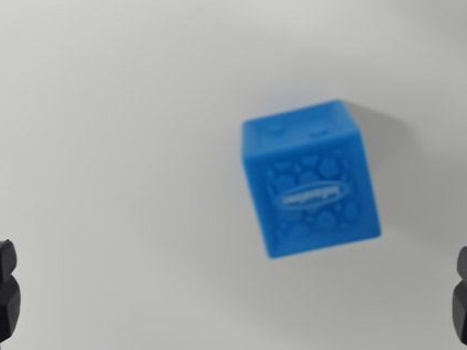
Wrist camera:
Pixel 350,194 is 5.1 cm above the table.
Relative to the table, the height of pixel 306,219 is 5.1 cm.
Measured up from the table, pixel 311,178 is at 5.0 cm.
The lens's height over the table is 27.7 cm.
